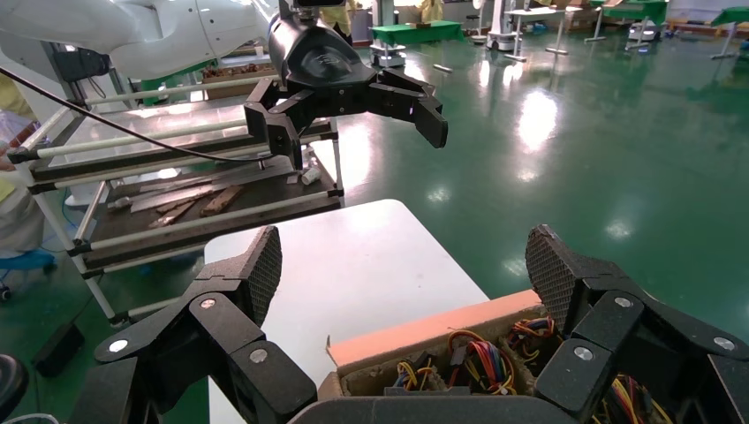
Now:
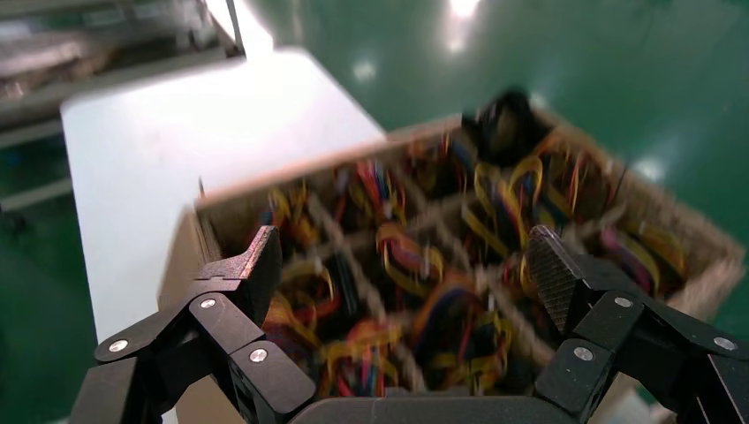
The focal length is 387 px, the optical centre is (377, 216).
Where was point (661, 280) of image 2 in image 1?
out of view
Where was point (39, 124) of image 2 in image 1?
[175, 248]
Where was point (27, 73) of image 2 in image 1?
[173, 204]
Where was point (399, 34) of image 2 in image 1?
[476, 169]
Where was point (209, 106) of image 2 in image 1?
[318, 246]
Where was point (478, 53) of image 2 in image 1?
[553, 188]
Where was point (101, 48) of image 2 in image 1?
[230, 185]
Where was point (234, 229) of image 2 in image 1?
[363, 388]
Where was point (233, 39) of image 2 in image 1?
[334, 179]
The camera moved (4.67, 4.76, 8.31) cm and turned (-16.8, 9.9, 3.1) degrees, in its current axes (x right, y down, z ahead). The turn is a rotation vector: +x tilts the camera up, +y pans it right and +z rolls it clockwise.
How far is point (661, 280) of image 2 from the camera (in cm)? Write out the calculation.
Match in image 1: out of view, so can't triangulate
Depth by eye ≈ 33.9 cm
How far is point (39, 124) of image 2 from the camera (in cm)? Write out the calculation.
Match in image 1: (175, 248)
Lens distortion: small
Corrected for the turn = (175, 248) rotated by (16.8, -9.9, -3.1) degrees = (75, 145)
Parallax in x = 75 − 39 = 36 px
Pixels from centre = 75 − 377 = -302 px
Depth = (focal length × move right − pixels from centre × move ahead) ÷ parallax = (387 × 4.67 − (-302) × 8.31) ÷ 36 = (1807.29 − (-2509.62)) ÷ 36 = 4316.91 ÷ 36 = 119.9 cm
